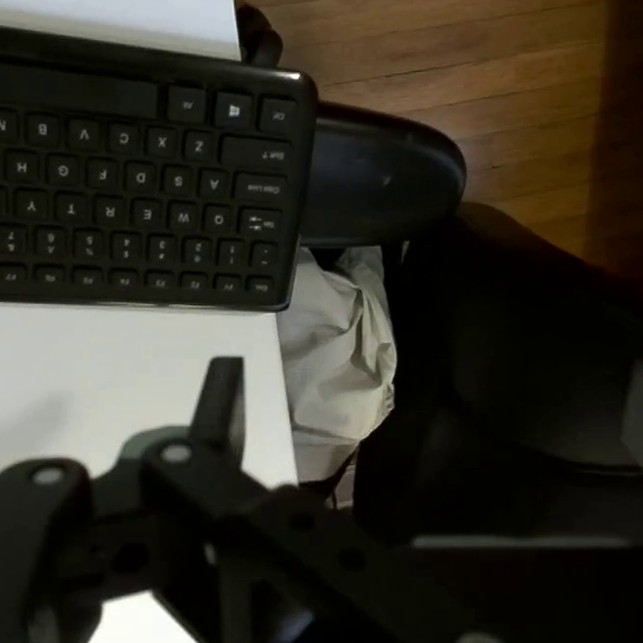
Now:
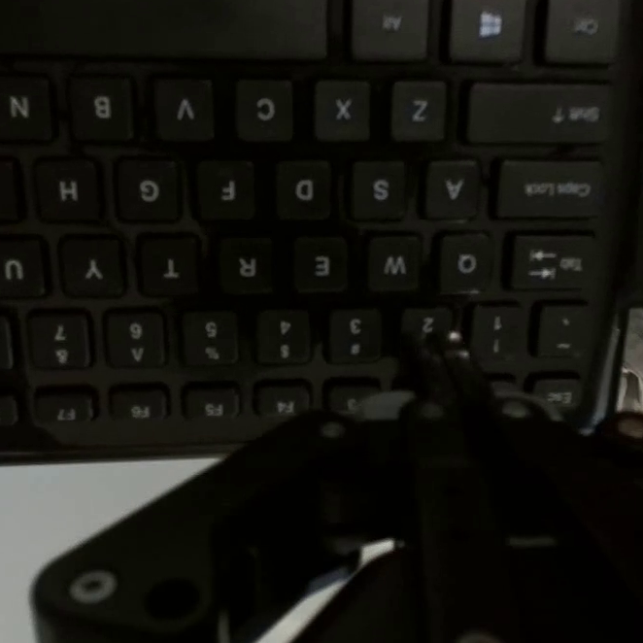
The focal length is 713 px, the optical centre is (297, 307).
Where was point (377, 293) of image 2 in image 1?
[173, 230]
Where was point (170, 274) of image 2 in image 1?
[70, 211]
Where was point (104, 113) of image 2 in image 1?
[43, 132]
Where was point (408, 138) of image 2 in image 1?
[192, 158]
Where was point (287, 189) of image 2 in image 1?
[132, 176]
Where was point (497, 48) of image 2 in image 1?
[237, 121]
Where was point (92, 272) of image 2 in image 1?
[31, 207]
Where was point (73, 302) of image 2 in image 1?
[19, 220]
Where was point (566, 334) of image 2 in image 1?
[266, 257]
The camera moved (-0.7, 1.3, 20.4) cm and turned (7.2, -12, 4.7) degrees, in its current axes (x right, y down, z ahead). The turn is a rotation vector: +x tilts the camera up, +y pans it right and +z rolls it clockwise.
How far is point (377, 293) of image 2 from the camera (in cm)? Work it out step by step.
In image 1: (173, 230)
Lens distortion: small
Corrected for the turn = (173, 230) rotated by (-7.2, 12, -4.7) degrees = (322, 325)
Disparity in x = 322 - 377 = -55 px
Pixels from centre = 322 - 297 = 25 px
Depth = (focal length * move right - pixels from centre * move ahead) / disparity = (713 * (-0.7) - 25 * 20.4) / (-55) = (-499.1 - 510) / (-55) = -1009.1 / (-55) = 18.3 cm
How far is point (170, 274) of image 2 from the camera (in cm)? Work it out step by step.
In image 1: (70, 211)
Lens distortion: small
Corrected for the turn = (70, 211) rotated by (-7.2, 12, -4.7) degrees = (224, 316)
Disparity in x = 224 - 170 = 54 px
Pixels from centre = 224 - 297 = -73 px
Depth = (focal length * move right - pixels from centre * move ahead) / disparity = (713 * (-0.7) - (-73) * 20.4) / 54 = (-499.1 - (-1489.2)) / 54 = 990.1 / 54 = 18.3 cm
